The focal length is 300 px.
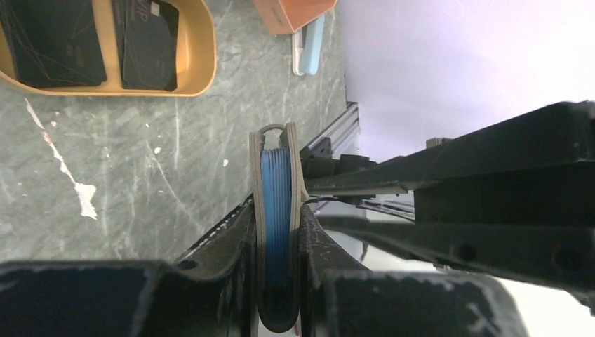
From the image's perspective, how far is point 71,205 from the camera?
0.263 m

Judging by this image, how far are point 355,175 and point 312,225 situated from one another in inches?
2.21

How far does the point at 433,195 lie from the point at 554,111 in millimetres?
59

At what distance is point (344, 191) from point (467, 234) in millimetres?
58

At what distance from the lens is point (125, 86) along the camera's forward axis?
0.280 meters

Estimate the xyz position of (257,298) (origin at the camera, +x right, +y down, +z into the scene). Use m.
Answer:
(-0.013, 0.044, 0.104)

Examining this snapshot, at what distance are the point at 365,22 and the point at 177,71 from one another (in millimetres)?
523

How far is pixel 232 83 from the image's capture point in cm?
41.0

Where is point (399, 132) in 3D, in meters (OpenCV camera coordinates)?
(0.270, -0.100, 0.794)

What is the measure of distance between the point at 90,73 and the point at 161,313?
0.875 feet

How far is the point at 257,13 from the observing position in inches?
16.98

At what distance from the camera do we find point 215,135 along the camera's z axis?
397mm

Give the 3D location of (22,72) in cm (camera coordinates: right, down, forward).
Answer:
(-18.7, -6.7, 20.5)

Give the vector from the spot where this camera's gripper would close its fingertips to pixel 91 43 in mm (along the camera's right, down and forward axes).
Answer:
(-158, -119, 90)

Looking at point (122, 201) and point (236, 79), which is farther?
point (236, 79)

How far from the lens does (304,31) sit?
50.0cm

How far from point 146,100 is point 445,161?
0.289 m

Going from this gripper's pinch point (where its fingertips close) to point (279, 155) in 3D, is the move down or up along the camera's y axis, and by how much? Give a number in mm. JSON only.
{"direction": "up", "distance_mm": 23}

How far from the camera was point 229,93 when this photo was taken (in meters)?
0.407

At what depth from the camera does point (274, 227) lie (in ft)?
0.357

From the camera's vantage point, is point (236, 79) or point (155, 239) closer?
point (155, 239)

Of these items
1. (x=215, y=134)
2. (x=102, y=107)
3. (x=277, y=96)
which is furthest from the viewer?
(x=277, y=96)

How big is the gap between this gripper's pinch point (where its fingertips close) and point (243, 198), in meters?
0.325

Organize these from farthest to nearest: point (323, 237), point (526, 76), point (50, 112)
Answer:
point (526, 76) → point (50, 112) → point (323, 237)

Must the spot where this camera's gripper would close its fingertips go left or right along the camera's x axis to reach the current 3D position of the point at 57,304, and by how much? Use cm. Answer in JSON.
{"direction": "left", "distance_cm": 1.9}

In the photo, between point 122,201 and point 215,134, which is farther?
point 215,134

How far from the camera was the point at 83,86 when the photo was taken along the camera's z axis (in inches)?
9.65
